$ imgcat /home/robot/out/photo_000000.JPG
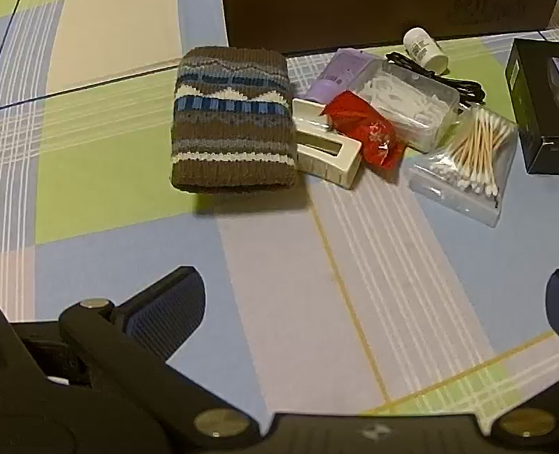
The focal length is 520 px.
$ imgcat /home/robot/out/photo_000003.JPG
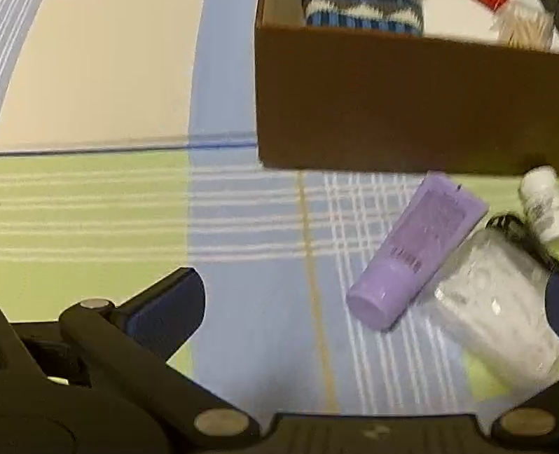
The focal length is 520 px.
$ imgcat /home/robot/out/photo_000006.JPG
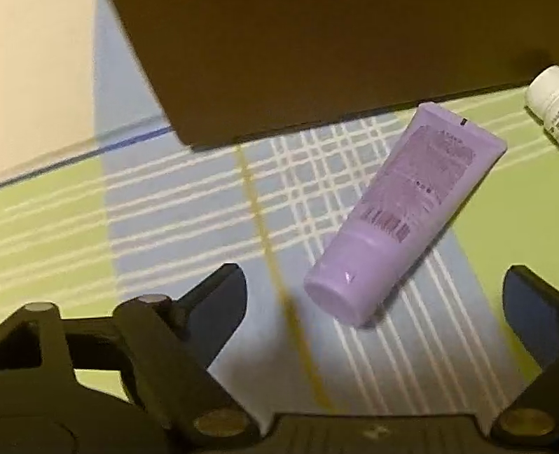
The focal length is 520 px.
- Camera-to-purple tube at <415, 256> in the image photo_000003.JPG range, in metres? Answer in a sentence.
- It's 0.270 metres away.
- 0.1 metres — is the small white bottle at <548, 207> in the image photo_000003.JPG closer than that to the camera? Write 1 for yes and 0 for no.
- 0
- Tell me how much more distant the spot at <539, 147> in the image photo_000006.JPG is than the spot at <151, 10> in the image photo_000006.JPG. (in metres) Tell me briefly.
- 0.061 metres farther.
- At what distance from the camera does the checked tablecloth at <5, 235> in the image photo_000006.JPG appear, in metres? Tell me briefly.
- About 0.241 metres.
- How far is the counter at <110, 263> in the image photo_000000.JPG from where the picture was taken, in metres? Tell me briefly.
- Roughly 0.367 metres.
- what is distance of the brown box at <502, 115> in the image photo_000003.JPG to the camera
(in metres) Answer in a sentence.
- Its depth is about 0.256 metres.
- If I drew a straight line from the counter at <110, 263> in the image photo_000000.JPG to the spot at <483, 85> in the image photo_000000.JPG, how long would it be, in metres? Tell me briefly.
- Somewhere around 0.353 metres.
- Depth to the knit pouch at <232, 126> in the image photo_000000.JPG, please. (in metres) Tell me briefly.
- Somewhere near 0.360 metres.
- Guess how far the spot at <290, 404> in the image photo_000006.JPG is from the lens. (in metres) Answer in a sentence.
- I'd estimate 0.195 metres.
